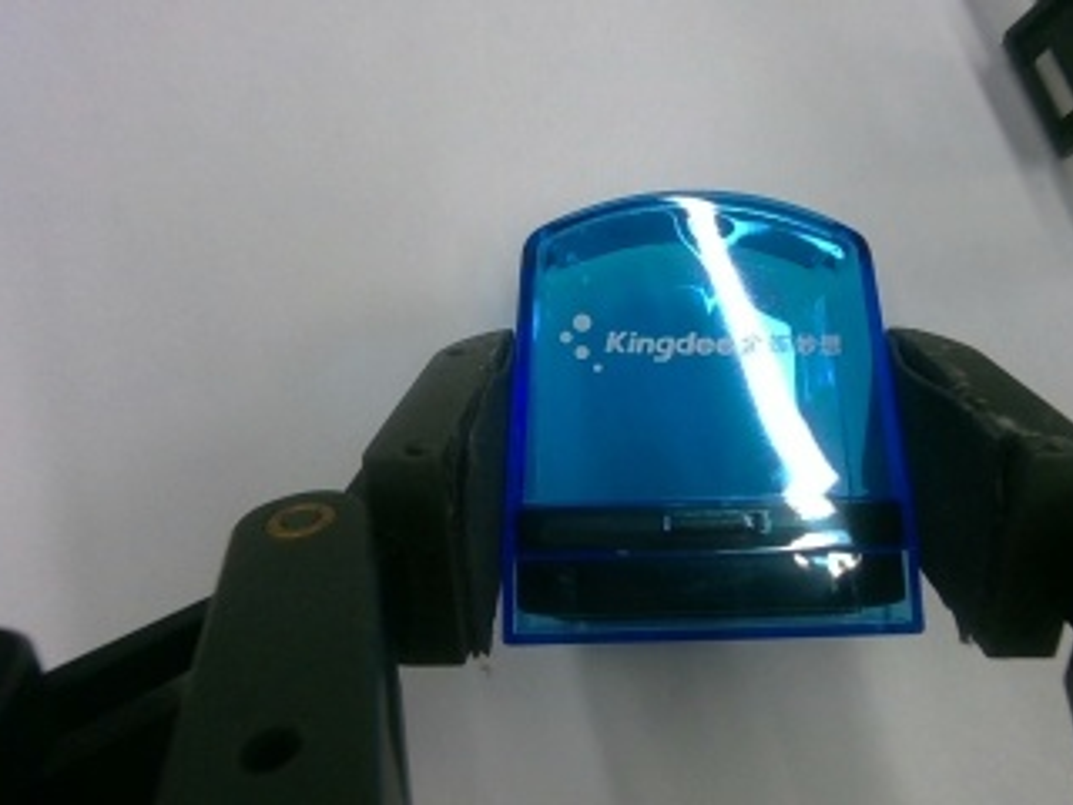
Query: Find the true width of the small blue translucent case. Answer in millimetres. Digits only.
Result: 47
Query: I'd like the distance from the camera to the small blue translucent case. Answer in millimetres. Digits only.
Result: 85
